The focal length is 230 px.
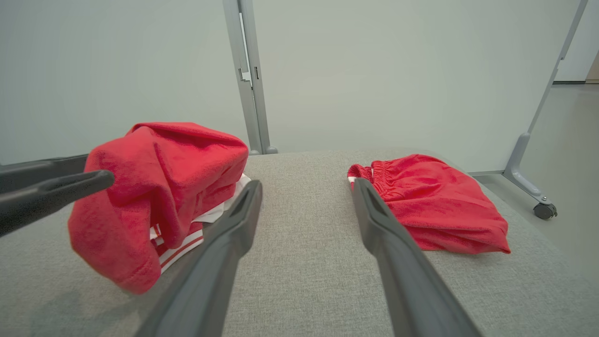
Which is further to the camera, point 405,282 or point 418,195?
point 418,195

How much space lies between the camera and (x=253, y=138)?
763 mm

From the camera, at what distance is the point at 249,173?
0.398m

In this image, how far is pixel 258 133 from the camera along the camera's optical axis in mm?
760

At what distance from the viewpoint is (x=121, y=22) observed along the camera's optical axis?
1.931 feet

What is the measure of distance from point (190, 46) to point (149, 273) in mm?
643

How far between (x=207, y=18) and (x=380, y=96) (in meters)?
0.535

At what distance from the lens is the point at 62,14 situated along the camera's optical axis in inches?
22.48

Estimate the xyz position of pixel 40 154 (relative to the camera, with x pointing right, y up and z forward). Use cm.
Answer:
(-89.5, 4.8, 76.1)

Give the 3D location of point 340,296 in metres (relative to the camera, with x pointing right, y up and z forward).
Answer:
(0.039, -0.118, 0.209)

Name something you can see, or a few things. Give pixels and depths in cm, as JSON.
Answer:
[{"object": "jersey", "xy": [159, 187], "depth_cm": 17.5}]

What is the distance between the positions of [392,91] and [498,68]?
330 mm

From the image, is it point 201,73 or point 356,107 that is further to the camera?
point 356,107

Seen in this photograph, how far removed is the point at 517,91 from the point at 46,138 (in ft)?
5.144

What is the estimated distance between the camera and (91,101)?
68.5 centimetres

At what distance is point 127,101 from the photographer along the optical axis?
2.265ft

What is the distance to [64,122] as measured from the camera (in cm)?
71.4

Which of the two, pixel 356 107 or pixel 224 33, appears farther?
pixel 356 107
